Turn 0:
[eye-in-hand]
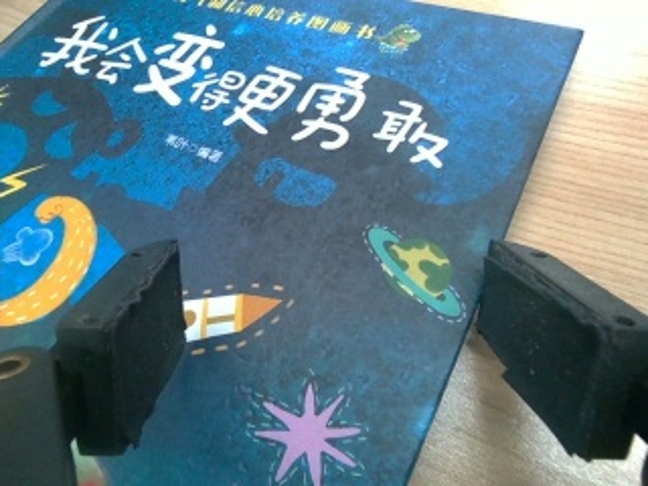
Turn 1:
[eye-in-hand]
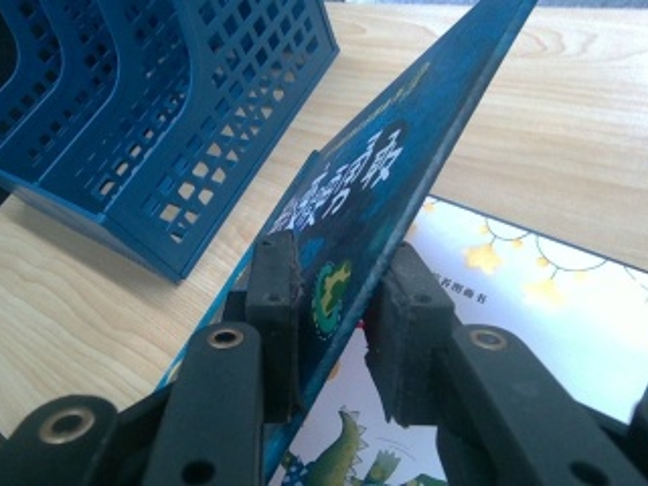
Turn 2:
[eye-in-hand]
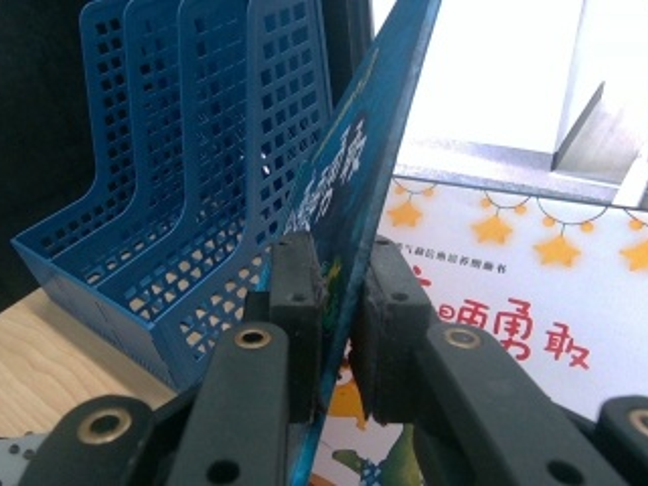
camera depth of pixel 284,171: 39.2 cm
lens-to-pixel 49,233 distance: 46.8 cm
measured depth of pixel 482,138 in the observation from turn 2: 191.8 cm
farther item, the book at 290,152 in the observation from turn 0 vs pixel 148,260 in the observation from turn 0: The book at 290,152 in the observation from turn 0
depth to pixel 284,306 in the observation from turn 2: 7.7 cm
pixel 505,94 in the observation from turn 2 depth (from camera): 176.7 cm
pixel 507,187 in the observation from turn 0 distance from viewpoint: 10.7 cm
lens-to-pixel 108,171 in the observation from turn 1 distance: 33.7 cm
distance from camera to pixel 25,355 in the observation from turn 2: 42.9 cm
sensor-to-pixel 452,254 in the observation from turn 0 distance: 9.8 cm
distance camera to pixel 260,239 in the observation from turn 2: 39.6 cm
